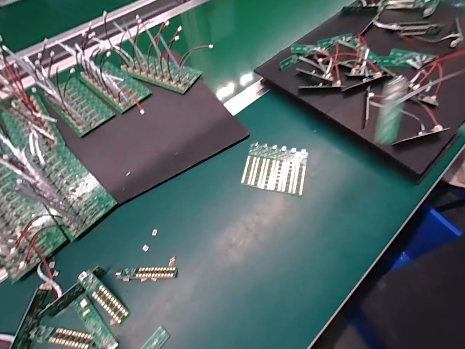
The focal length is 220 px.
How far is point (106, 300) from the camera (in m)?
0.30
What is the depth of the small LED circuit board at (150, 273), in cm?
32.2
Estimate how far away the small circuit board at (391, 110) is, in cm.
28.2
